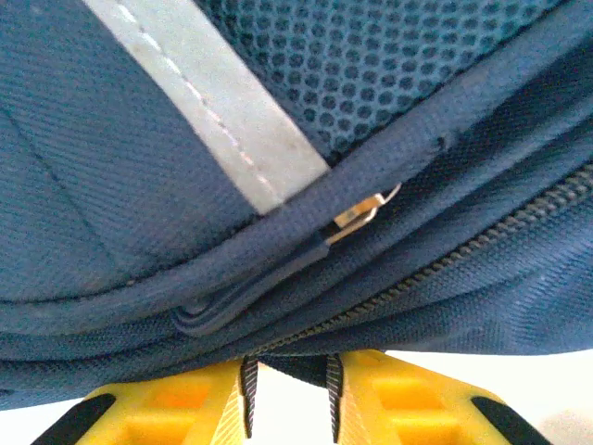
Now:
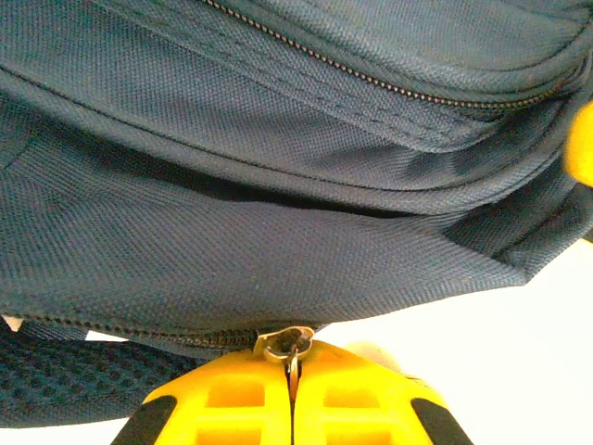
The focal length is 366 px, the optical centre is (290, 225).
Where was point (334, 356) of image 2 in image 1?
on the gripper
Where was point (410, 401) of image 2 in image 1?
on the gripper
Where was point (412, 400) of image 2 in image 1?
on the gripper
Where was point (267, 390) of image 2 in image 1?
on the gripper
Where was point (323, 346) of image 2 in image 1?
on the gripper
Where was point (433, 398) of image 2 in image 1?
on the gripper
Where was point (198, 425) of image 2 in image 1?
on the gripper
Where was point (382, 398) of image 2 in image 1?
on the gripper
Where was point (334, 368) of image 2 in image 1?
on the gripper
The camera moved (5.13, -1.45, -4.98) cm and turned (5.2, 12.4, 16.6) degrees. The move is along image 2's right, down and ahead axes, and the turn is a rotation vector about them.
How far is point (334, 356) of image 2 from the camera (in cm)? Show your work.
In image 1: it moves with the camera, so can't triangulate
Depth by eye ≈ 8.0 cm
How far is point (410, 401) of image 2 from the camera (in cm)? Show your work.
In image 1: it moves with the camera, so can't triangulate
Depth by eye ≈ 6.3 cm
